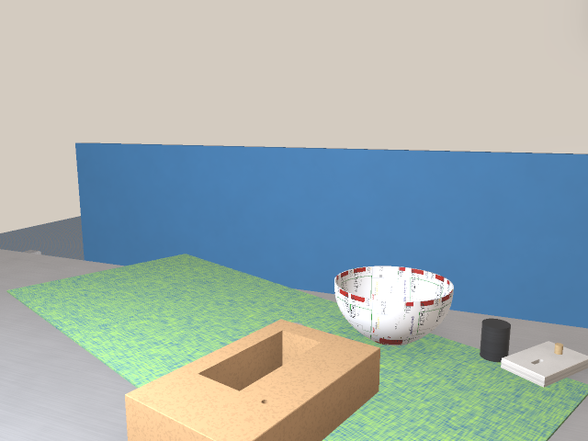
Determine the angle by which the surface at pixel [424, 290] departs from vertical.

19°

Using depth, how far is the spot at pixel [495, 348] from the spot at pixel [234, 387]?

27 cm

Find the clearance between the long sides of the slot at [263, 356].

5 cm

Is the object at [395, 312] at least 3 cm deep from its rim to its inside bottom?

Yes

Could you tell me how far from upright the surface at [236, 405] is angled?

90°

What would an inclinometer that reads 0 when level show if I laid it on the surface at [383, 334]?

50°

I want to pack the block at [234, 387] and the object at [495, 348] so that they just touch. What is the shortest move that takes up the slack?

14 cm

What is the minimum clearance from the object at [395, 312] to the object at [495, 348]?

4 cm

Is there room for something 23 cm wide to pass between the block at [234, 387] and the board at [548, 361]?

No

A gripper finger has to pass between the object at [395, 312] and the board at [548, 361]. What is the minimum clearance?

7 cm

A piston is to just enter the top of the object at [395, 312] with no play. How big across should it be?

13 cm

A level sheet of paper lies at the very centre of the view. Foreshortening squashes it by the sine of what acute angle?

11°

